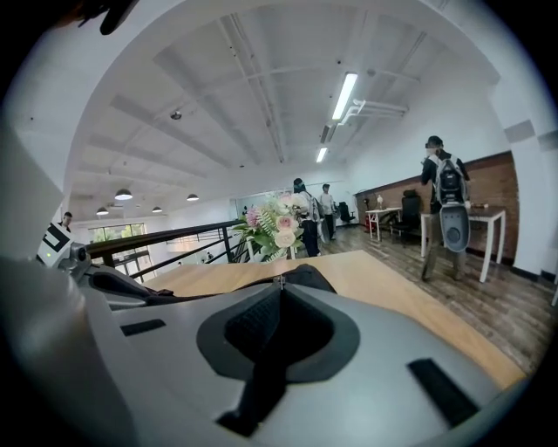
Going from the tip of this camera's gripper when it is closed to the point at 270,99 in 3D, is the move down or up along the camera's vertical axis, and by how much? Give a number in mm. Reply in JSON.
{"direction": "up", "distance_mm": 2545}

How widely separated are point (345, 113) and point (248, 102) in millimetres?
2128

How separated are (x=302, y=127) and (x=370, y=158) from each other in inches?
89.21

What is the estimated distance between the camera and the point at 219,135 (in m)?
3.42

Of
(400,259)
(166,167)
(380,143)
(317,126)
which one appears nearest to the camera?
(400,259)

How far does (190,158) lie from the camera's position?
4128 mm

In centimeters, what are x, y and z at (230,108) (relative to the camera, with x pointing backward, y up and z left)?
(-245.7, 267.1, 118.2)

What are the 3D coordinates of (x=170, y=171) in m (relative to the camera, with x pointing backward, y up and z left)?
(-4.259, 2.016, 4.477)

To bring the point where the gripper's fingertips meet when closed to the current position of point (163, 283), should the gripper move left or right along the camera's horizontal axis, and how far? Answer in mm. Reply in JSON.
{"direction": "left", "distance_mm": 597}

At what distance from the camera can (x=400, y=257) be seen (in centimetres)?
183.3

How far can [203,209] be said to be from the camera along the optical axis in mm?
5611

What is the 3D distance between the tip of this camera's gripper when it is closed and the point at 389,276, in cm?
47.0

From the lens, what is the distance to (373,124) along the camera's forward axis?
102.61 inches

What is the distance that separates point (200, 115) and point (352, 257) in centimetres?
403.9

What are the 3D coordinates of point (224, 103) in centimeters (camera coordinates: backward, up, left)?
(-224.8, 265.3, 126.0)

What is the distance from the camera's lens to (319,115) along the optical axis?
2845 millimetres

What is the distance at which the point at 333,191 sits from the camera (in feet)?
17.73

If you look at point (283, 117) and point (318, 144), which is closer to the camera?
point (283, 117)

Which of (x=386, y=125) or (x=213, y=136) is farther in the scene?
(x=213, y=136)

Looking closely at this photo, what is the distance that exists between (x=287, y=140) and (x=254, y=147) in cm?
126.3

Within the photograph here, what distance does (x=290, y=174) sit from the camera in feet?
18.77

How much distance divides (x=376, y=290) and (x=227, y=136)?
472.5 centimetres

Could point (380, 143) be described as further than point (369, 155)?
No

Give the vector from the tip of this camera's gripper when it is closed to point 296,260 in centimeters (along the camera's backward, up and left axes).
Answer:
(-56.2, -15.4, -8.9)

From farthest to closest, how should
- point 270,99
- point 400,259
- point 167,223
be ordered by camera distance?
point 167,223
point 270,99
point 400,259

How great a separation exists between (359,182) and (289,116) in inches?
130.63

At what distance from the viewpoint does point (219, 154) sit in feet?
14.69
